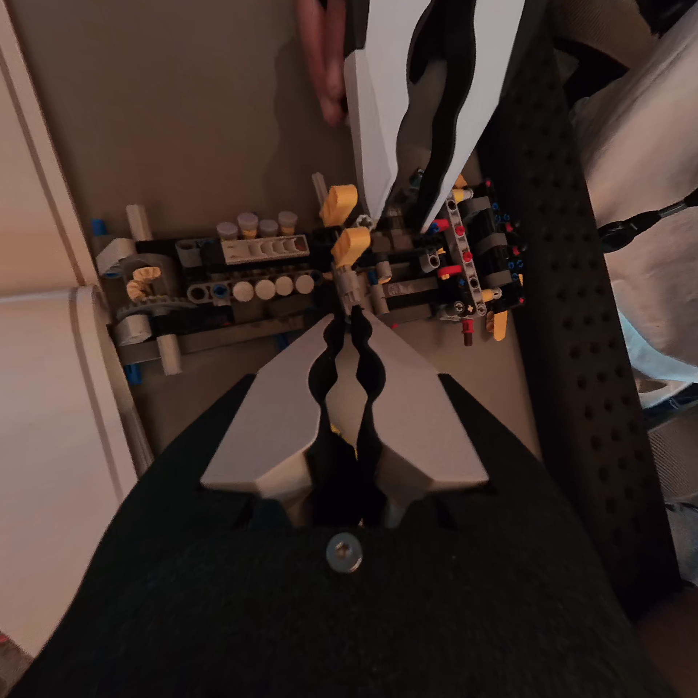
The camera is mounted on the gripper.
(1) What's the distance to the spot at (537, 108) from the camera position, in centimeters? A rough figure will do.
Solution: 23
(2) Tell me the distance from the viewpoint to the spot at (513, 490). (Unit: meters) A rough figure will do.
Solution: 0.06
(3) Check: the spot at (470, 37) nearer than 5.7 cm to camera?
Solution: nope
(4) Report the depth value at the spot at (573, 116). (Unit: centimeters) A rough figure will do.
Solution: 36
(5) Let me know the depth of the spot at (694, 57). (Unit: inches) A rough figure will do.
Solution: 9
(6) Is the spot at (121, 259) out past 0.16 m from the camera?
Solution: nope
